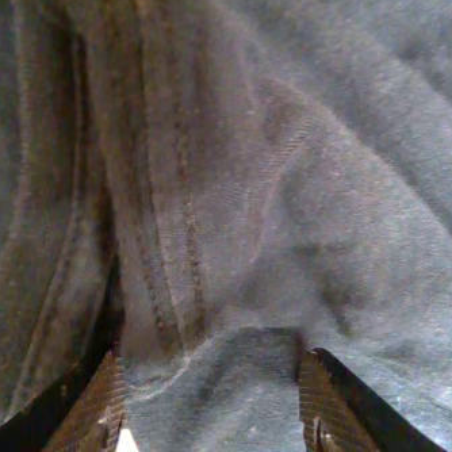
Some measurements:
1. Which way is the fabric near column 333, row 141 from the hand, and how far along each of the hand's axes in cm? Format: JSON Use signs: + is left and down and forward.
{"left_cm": -2.5, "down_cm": -4.5, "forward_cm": 1.6}
